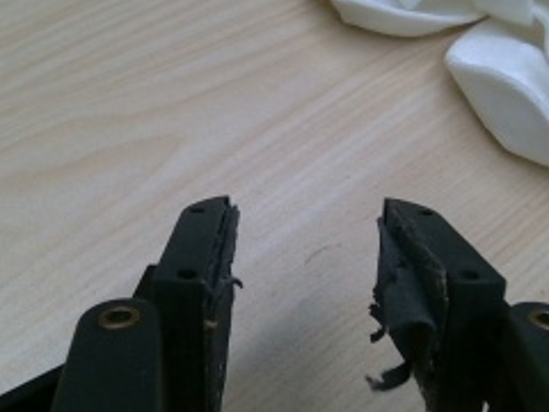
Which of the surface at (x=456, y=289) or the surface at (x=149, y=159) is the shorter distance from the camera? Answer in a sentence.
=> That would be the surface at (x=456, y=289).
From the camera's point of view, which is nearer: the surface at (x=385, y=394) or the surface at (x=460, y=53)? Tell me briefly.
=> Looks like the surface at (x=385, y=394).
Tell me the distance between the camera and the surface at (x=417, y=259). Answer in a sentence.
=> It's about 8.5 centimetres away.
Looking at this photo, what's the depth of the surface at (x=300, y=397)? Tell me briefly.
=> Approximately 11.8 centimetres.
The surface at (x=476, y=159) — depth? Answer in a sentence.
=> It's roughly 16.3 centimetres from the lens.
